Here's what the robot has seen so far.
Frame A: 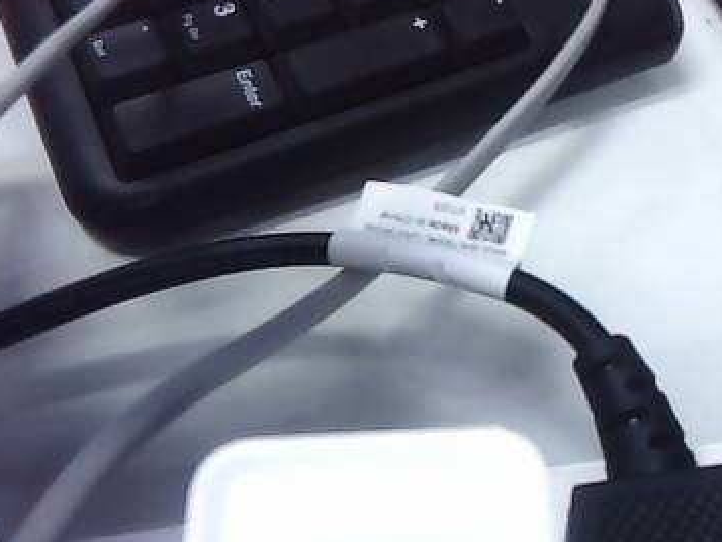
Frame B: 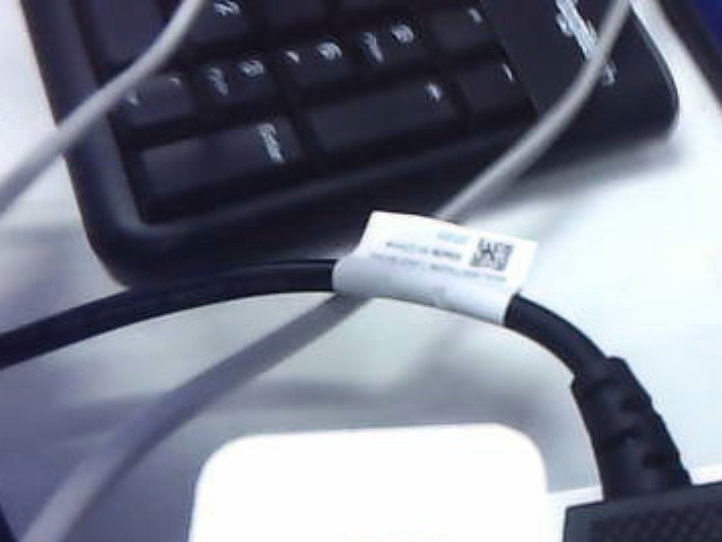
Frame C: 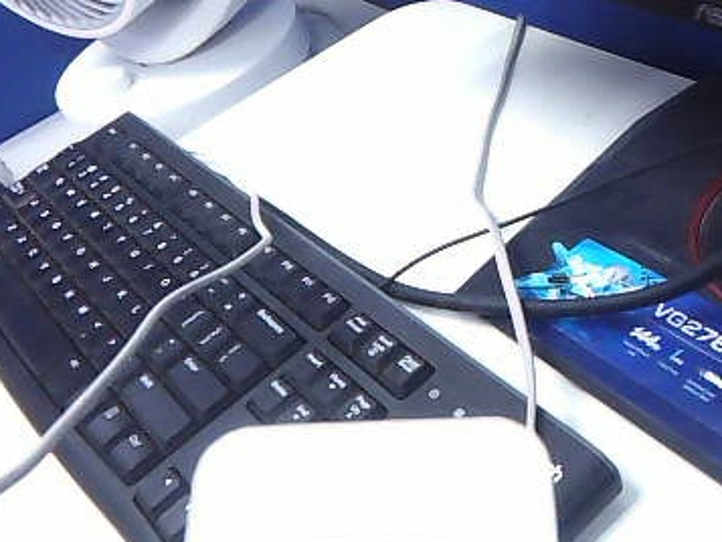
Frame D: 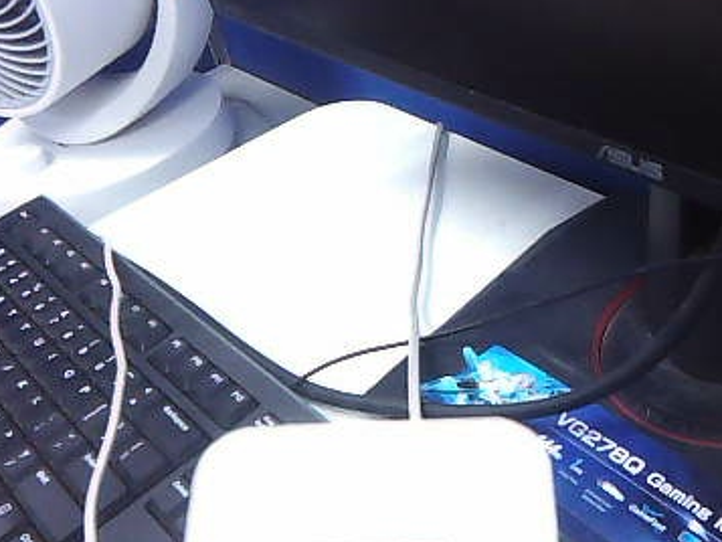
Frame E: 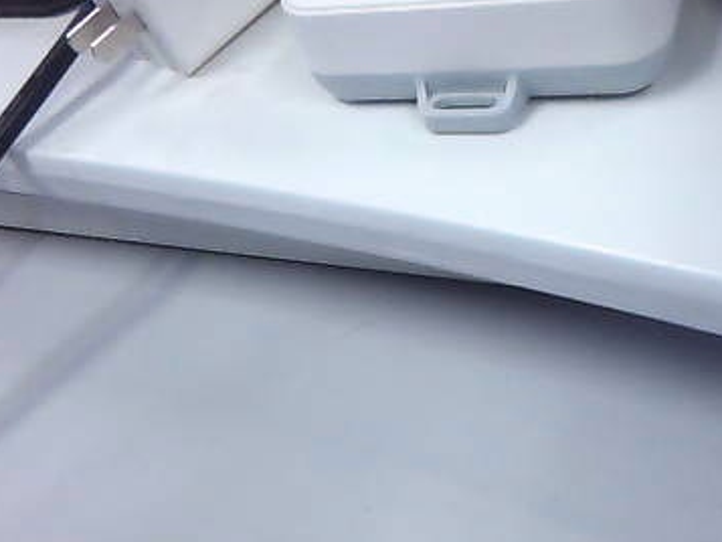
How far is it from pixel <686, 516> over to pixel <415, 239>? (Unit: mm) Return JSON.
{"value_mm": 84}

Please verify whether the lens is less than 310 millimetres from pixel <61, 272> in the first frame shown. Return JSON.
{"value": true}

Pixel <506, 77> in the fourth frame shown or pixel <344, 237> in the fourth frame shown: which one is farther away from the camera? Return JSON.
{"value": "pixel <344, 237> in the fourth frame shown"}

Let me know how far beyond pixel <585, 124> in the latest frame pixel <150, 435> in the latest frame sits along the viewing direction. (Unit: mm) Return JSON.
{"value_mm": 57}

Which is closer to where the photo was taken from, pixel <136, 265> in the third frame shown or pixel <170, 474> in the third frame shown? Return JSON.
{"value": "pixel <170, 474> in the third frame shown"}

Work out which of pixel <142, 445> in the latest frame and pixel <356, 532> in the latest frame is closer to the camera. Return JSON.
{"value": "pixel <356, 532> in the latest frame"}

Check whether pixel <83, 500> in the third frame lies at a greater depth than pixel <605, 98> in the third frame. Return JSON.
{"value": false}

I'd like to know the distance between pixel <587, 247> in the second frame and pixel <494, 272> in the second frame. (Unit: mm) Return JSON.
{"value_mm": 84}

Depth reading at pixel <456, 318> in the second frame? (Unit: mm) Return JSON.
{"value_mm": 221}

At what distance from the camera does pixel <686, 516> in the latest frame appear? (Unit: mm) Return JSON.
{"value_mm": 191}

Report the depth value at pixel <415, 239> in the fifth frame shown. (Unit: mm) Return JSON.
{"value_mm": 201}

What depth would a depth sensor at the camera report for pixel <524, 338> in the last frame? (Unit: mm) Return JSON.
{"value_mm": 238}

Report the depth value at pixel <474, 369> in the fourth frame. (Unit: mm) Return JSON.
{"value_mm": 442}

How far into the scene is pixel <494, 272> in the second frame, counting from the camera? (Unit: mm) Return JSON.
{"value_mm": 157}

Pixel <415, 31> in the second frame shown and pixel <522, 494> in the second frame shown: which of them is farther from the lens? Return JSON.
{"value": "pixel <415, 31> in the second frame shown"}

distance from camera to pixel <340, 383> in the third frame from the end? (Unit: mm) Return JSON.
{"value_mm": 398}

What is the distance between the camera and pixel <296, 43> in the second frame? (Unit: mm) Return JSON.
{"value_mm": 232}

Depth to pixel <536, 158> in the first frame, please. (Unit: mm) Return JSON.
{"value_mm": 224}

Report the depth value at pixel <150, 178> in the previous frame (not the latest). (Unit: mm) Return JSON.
{"value_mm": 733}

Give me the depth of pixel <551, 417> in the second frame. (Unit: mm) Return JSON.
{"value_mm": 209}

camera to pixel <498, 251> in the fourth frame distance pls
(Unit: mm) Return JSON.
{"value_mm": 534}

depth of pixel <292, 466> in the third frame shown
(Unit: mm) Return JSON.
{"value_mm": 92}

